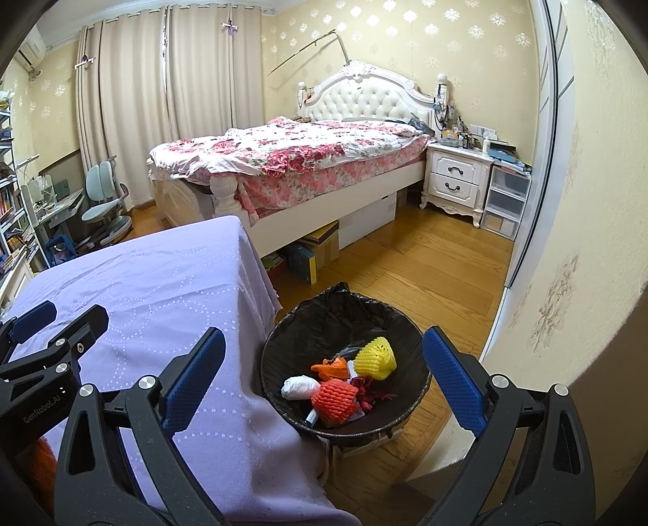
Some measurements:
(1) Locate a white wad and estimate the distance from the camera (cm).
Solution: (300, 387), 35.1 cm
(2) Which has more distance from the camera: the surface at (296, 191) or the white nightstand?
Solution: The white nightstand
(3) Point to a bed, then give the depth in cm.
Solution: (308, 162), 94.9 cm
(4) Does the photo show an orange scrap?
Solution: Yes
